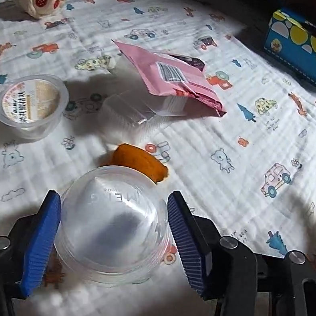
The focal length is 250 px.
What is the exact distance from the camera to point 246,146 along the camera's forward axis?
261 millimetres

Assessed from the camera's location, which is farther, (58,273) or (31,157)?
(31,157)

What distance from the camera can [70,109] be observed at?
23.6 centimetres

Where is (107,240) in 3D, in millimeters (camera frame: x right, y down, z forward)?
(-24, 42, 118)

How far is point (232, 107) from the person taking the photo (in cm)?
29.3

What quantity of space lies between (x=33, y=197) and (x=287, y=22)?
45.4 centimetres

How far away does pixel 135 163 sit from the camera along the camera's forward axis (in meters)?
0.196

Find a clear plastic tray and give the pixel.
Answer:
(133, 112)

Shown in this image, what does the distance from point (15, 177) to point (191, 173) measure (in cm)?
15.6

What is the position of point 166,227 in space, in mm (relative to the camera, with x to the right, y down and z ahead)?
(6, 40, 140)

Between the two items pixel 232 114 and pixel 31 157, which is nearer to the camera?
pixel 31 157

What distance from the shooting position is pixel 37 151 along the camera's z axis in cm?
20.1

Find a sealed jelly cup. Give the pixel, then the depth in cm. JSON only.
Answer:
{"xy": [32, 105], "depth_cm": 20.2}

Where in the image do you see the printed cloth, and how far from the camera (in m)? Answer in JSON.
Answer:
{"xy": [233, 118], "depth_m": 0.282}

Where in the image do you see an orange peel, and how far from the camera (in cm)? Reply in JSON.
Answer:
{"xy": [141, 162], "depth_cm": 19.7}

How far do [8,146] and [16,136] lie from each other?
13 millimetres

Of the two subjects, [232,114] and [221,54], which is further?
[221,54]

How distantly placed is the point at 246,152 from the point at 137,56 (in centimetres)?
15.1

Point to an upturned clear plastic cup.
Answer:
(113, 226)

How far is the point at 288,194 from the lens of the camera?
23.4 cm

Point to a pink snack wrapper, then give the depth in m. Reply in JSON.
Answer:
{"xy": [173, 80], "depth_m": 0.210}

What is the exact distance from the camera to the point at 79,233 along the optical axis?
12.1 cm

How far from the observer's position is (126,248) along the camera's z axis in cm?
12.2
